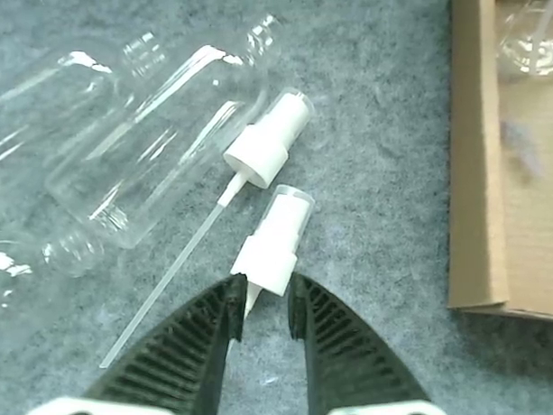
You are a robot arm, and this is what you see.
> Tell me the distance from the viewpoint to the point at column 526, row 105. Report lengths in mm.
I'd estimate 174 mm.
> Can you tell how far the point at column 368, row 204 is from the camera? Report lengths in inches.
I'd say 7 in.
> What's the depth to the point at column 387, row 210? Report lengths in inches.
Its depth is about 7 in.
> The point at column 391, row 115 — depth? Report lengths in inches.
Roughly 7 in from the viewpoint.
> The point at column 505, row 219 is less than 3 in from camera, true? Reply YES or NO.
NO
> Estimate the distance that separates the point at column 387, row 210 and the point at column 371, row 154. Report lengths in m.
Best guess: 0.03 m.
